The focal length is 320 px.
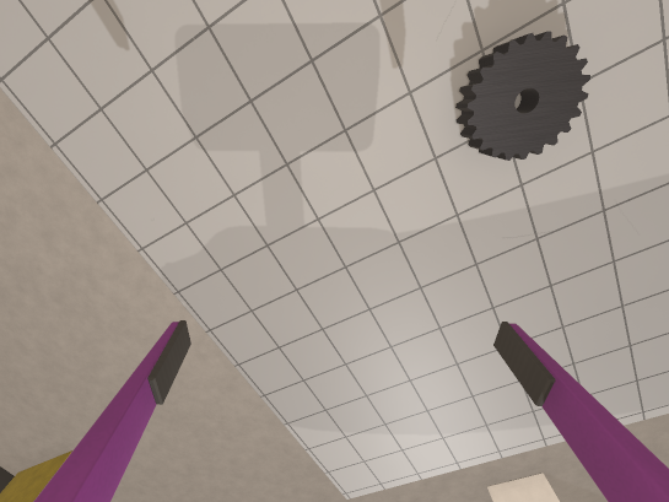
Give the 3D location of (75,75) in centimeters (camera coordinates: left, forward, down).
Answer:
(10.7, 12.7, -7.2)

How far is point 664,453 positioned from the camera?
1473 millimetres

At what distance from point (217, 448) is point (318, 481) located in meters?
0.52

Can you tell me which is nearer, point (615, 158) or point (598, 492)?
point (615, 158)

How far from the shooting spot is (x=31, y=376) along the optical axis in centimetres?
125.3

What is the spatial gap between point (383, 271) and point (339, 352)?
0.06m

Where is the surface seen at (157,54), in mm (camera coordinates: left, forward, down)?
(71, 126, -77)

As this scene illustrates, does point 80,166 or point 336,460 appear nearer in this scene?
point 80,166

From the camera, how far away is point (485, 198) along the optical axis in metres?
0.15

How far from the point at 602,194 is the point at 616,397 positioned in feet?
0.44

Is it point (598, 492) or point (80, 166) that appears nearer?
point (80, 166)

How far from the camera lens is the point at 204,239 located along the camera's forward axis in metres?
0.16

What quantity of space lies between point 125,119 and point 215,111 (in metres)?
0.04

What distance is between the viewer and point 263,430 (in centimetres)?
139.7

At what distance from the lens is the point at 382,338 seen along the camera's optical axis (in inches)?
7.23

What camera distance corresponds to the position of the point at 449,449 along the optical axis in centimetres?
22.3

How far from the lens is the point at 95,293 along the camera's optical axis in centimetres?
110.1

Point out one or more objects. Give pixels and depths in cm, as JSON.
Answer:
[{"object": "gear", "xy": [538, 104], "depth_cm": 12.7}]
